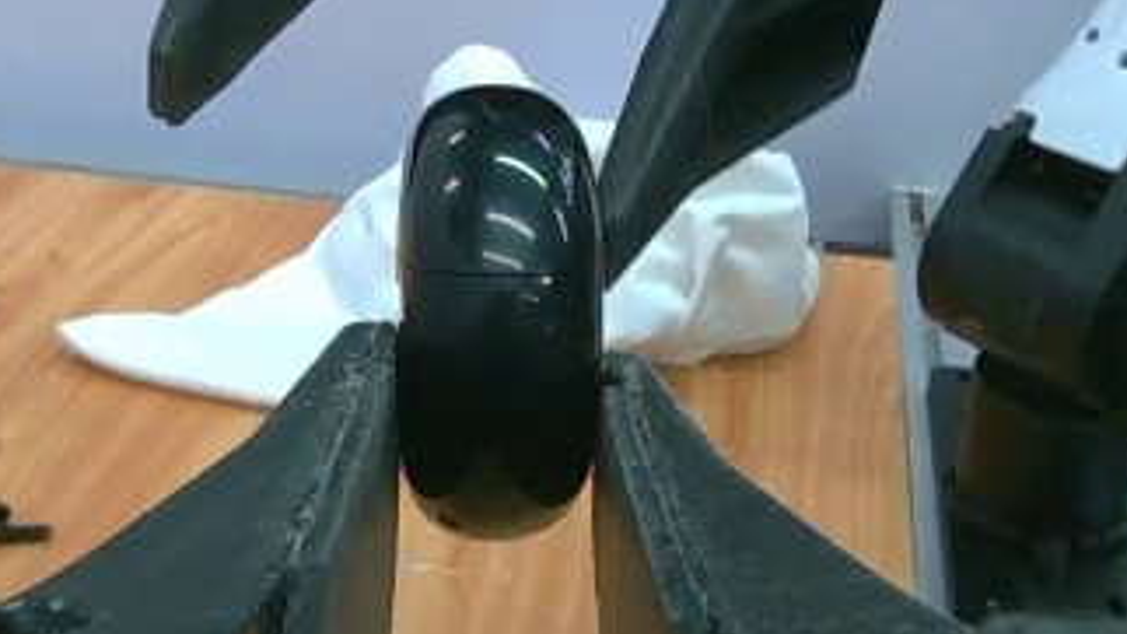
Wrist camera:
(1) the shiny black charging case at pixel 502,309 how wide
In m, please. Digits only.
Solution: 0.019
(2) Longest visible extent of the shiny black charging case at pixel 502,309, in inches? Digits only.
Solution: 1.8
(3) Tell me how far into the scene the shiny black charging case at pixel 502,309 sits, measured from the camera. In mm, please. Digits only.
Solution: 127
